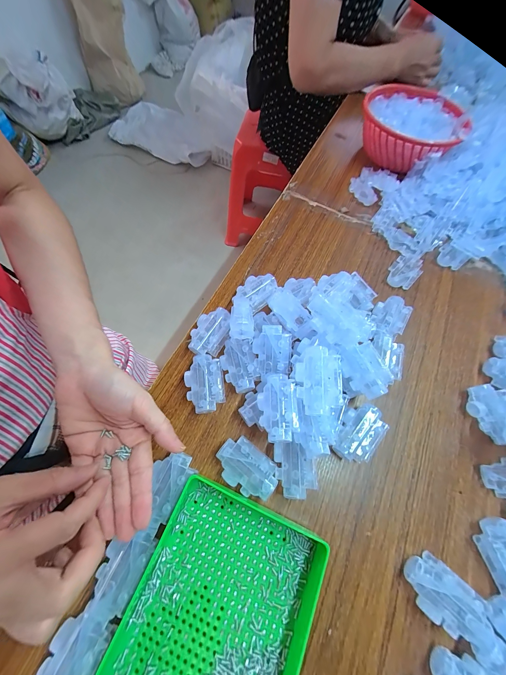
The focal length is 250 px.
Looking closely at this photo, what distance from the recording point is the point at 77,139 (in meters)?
1.39

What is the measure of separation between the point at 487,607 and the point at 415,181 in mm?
576

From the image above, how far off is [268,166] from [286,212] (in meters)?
0.60

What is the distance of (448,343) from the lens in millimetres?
359

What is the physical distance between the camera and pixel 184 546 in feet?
0.81

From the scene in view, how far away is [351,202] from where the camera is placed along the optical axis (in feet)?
1.51

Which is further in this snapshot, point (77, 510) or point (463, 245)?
point (463, 245)

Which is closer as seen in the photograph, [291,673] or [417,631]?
[291,673]

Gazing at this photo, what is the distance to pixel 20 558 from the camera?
5.99 inches

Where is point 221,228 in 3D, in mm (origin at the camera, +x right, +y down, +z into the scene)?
(-165, -564, 1277)

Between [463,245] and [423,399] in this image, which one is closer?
[423,399]

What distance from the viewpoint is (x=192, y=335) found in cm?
33.7

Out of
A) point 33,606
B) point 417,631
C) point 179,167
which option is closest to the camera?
point 33,606

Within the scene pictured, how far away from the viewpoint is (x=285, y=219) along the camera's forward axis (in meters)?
0.44

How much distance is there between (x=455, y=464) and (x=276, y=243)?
0.39m

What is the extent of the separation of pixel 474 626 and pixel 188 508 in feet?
0.91

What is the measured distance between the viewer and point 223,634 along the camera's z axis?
8.71 inches

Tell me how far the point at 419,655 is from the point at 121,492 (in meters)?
0.31

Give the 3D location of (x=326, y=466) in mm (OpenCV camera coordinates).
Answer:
(87, 152, 291)

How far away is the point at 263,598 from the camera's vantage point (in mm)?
233

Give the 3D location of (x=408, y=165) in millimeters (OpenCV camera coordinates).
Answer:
(295, -326, 467)

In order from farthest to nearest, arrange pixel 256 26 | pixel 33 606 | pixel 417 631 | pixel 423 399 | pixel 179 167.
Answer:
pixel 179 167, pixel 256 26, pixel 423 399, pixel 417 631, pixel 33 606

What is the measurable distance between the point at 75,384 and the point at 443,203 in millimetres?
596
